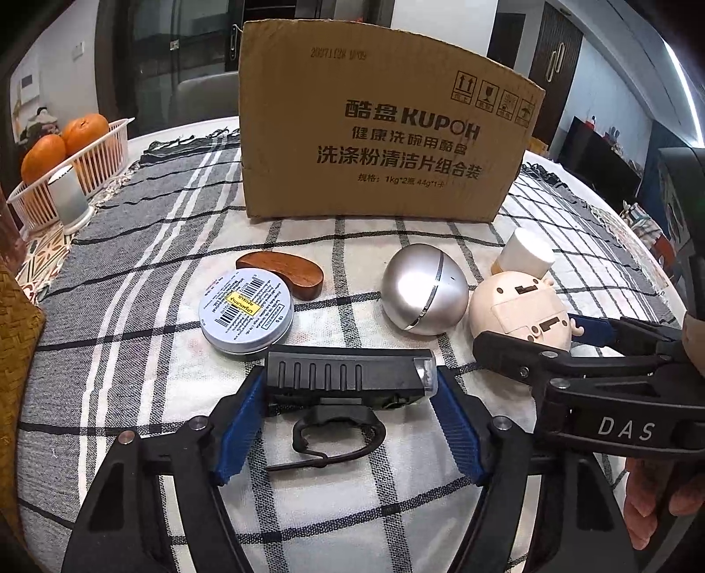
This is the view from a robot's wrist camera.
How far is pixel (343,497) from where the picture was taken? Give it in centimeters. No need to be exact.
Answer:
9 cm
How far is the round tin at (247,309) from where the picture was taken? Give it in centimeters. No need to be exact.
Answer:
12 cm
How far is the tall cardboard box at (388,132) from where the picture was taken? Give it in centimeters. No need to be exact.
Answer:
16 cm
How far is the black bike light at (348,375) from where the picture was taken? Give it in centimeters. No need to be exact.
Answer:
10 cm
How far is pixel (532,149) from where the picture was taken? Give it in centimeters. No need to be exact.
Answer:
189 cm
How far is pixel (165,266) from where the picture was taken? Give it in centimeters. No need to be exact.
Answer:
16 cm
